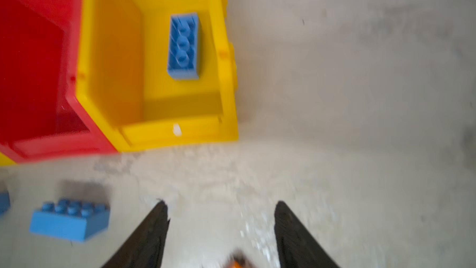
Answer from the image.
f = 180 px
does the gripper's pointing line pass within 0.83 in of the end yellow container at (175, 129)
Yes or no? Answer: No
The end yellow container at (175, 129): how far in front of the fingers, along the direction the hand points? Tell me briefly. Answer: Roughly 3.1 in.
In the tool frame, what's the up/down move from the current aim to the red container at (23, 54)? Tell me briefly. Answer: Target offset 2.2 in up.
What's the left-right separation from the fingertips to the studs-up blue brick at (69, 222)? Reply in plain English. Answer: 6.0 in left to line up with the studs-up blue brick at (69, 222).
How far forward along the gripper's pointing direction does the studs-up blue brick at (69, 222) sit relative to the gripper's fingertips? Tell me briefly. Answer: That'd be 2.0 in.
